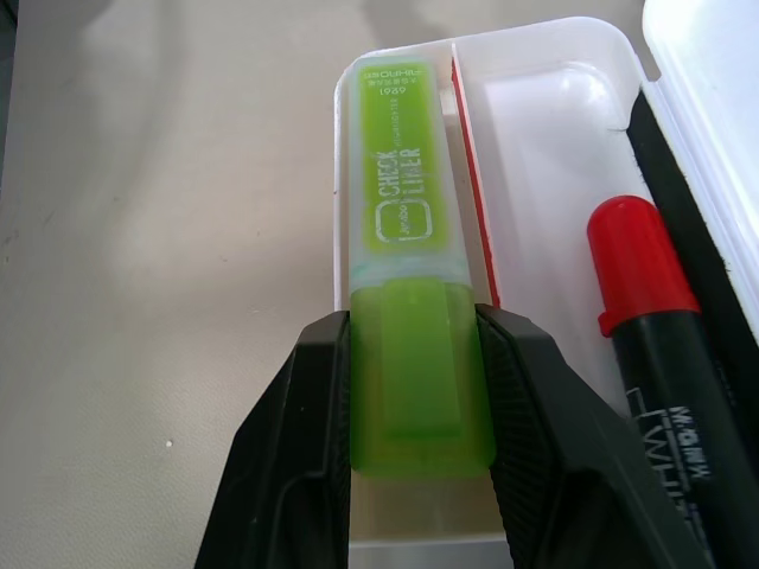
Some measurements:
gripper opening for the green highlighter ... 24 millimeters
